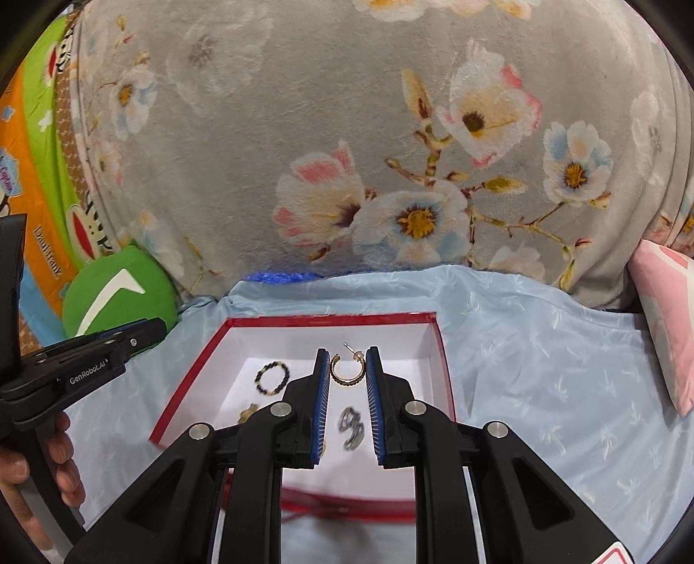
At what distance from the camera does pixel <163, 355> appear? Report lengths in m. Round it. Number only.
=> 0.46
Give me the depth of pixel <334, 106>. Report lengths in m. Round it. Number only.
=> 0.32
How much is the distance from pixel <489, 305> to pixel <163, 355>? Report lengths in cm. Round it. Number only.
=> 64
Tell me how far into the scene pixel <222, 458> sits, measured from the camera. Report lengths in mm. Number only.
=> 62
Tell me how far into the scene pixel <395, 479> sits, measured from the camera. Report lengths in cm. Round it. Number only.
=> 25
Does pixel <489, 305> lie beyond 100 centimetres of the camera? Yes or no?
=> no
